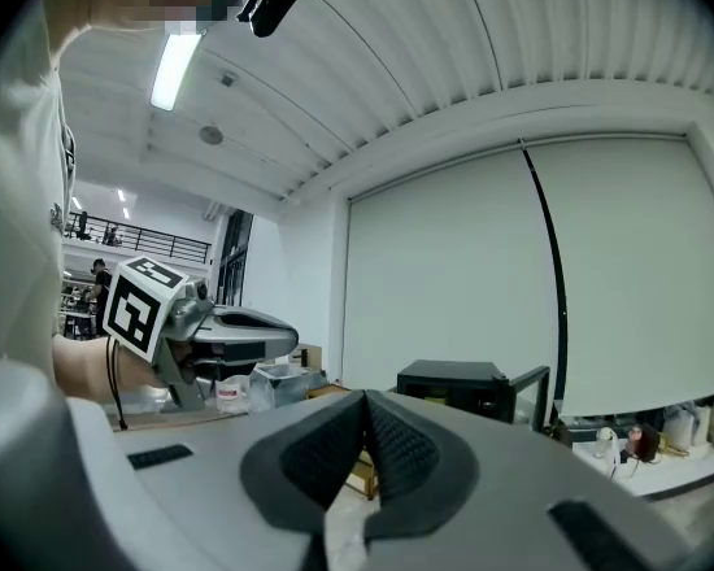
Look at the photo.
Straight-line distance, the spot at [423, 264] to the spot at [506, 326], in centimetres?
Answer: about 77 centimetres
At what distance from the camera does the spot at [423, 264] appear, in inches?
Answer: about 60 inches
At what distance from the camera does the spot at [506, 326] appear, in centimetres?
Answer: about 107 centimetres
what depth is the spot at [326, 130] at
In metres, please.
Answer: about 1.60 metres
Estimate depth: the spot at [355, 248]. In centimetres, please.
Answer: about 200 centimetres
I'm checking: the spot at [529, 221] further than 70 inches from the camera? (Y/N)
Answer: N
